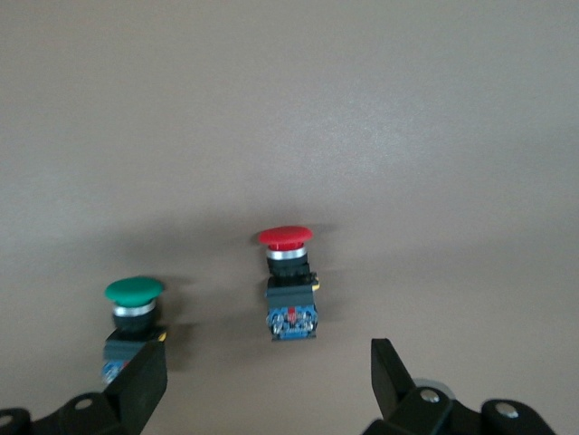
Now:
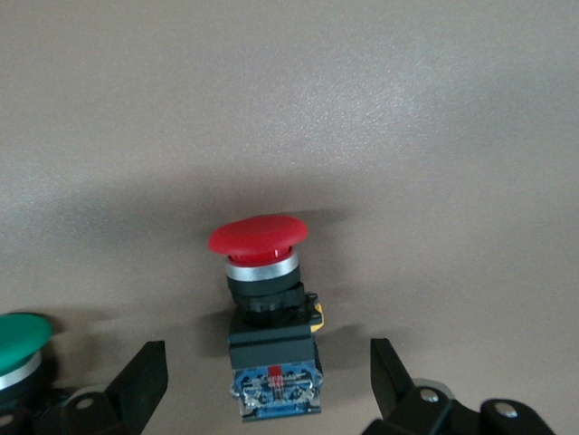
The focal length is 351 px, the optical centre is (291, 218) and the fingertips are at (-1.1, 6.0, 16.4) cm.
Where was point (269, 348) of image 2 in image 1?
[289, 298]
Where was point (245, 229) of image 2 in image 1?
[277, 232]
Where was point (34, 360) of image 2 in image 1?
[153, 303]
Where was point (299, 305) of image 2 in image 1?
[306, 275]
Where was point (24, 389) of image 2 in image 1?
[147, 319]
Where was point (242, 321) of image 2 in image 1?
[274, 281]
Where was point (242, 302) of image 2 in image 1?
[275, 271]
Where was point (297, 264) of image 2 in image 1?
[305, 252]
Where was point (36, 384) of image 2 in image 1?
[151, 319]
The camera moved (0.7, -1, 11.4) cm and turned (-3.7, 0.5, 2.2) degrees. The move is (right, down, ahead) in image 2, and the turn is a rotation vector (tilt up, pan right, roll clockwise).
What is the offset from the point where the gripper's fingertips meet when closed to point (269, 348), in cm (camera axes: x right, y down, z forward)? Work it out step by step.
Same point in image 1: (289, 298)
Lens distortion: small
With the camera's turn undone = (289, 298) rotated by (3.7, -0.5, -2.2) degrees = (289, 275)
Parallax in y = 275 − 348 = -73 px
Pixels from centre = 275 − 218 = 57 px
Depth = (focal length × move down − pixels from centre × move ahead) ÷ parallax = (351 × (-1) − 57 × 11.4) ÷ (-73) = (-351 − 649.8) ÷ (-73) = -1000.8 ÷ (-73) = 13.7 cm
Right of the camera = (x − centre x) × depth ÷ focal length = (269 − 291) × 13.7 ÷ 351 = -0.9 cm
Down from the camera = (y − centre y) × depth ÷ focal length = (348 − 218) × 13.7 ÷ 351 = 5.1 cm
From the fingertips = (right, down, depth) − fingertips = (-0.9, 5.1, 13.7) − (-1.1, 6.0, 16.4) = (0.2, -0.9, -2.7) cm
Would the fingertips close on that exact spot? maybe
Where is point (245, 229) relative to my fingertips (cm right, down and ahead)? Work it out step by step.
Same point in image 1: (277, 232)
Lens distortion: small
With the camera's turn undone = (277, 232) rotated by (3.7, -0.5, -2.2) degrees = (274, 210)
Parallax in x = 274 − 245 = 29 px
Pixels from centre = 274 − 291 = -17 px
Depth = (focal length × move right − pixels from centre × move ahead) ÷ parallax = (351 × 0.7 − (-17) × 11.4) ÷ 29 = (245.7 − (-193.8)) ÷ 29 = 439.5 ÷ 29 = 15.2 cm
Right of the camera = (x − centre x) × depth ÷ focal length = (245 − 291) × 15.2 ÷ 351 = -2.0 cm
Down from the camera = (y − centre y) × depth ÷ focal length = (229 − 218) × 15.2 ÷ 351 = 0.5 cm
From the fingertips = (right, down, depth) − fingertips = (-2.0, 0.5, 15.2) − (-1.1, 6.0, 16.4) = (-0.9, -5.5, -1.2) cm
Would the fingertips close on that exact spot? no
